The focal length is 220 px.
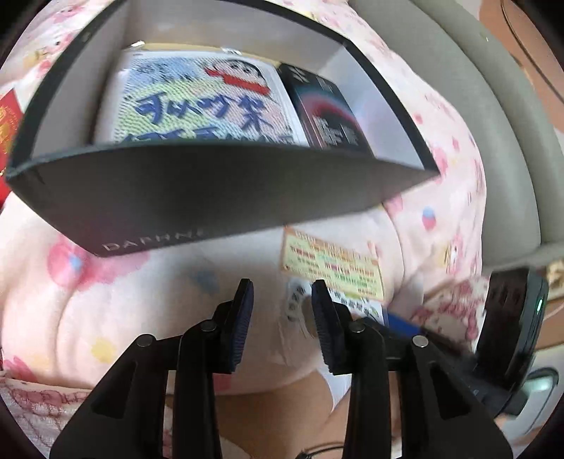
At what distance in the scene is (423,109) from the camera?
12.01 inches

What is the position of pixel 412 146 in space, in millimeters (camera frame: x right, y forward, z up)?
(145, 195, 92)

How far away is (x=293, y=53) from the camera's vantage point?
227mm

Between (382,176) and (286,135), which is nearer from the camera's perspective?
(382,176)

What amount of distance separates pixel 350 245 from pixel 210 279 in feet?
0.483

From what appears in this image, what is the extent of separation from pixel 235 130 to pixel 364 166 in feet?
0.308

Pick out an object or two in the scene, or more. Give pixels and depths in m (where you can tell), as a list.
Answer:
- container (219, 197): 0.092 m
- pink quilt (71, 317)
- cartoon-printed pack (204, 106): 0.135 m
- packet (331, 268): 0.195 m
- dark carton (328, 113): 0.210 m

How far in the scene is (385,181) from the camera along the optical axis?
143mm

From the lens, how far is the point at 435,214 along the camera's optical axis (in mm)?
264

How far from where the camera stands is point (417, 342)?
0.210ft

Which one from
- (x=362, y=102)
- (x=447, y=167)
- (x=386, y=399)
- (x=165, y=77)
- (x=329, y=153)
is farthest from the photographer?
(x=447, y=167)

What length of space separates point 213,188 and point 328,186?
6.7 centimetres

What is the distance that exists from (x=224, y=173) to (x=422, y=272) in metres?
0.307

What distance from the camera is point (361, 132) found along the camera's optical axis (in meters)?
0.240

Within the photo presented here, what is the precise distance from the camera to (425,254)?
0.262 m

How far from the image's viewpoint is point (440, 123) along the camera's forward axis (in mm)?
303

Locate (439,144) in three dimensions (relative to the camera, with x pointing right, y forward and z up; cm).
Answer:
(28.4, 28.9, 15.3)

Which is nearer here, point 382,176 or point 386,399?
point 386,399
